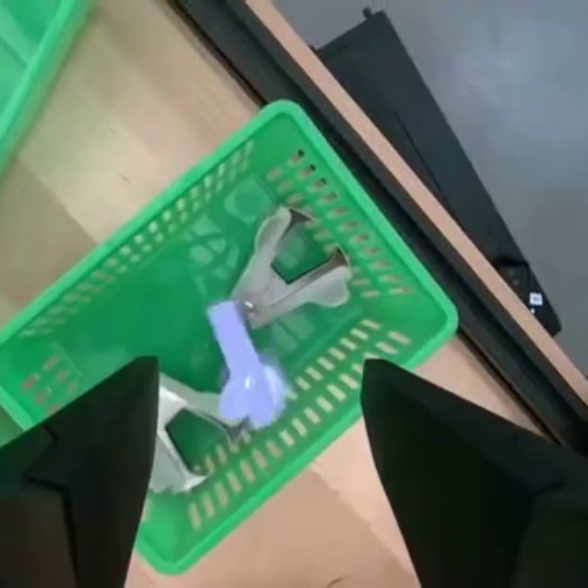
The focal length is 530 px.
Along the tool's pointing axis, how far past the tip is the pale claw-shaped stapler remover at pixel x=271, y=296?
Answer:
13.7 cm
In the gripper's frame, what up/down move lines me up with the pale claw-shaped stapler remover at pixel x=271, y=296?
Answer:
3.3 cm down
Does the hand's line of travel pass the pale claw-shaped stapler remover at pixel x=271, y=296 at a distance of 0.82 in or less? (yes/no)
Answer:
no
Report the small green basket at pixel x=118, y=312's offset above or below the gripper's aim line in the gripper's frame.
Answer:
3.9 cm down
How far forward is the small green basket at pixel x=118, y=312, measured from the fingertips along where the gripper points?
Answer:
13.3 cm
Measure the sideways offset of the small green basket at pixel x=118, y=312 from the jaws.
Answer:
5.7 cm left
